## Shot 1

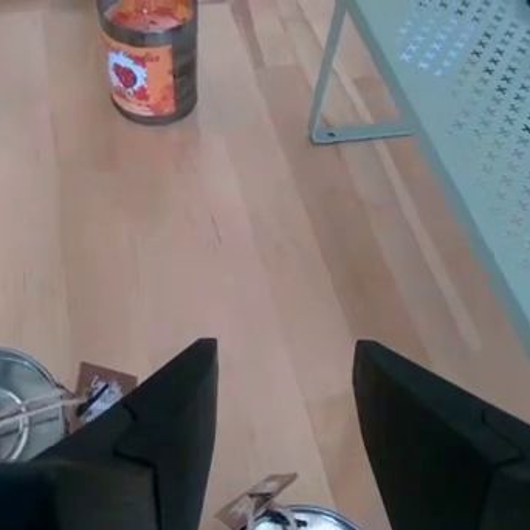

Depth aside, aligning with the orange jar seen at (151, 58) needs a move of 8.1 cm to the left and 7.8 cm up.
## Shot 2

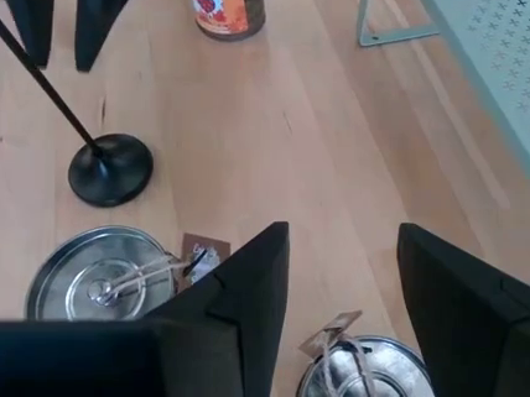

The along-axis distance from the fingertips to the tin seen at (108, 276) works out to 9.2 cm.
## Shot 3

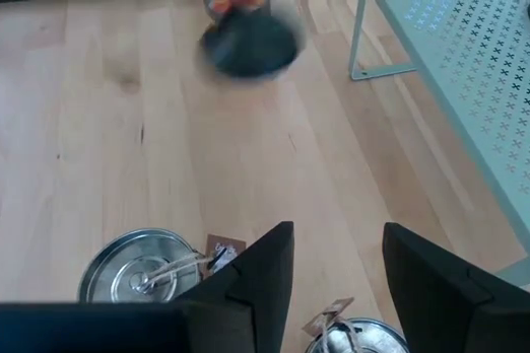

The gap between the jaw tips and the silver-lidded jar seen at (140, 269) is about 17.4 cm.
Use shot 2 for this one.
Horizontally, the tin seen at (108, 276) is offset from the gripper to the left.
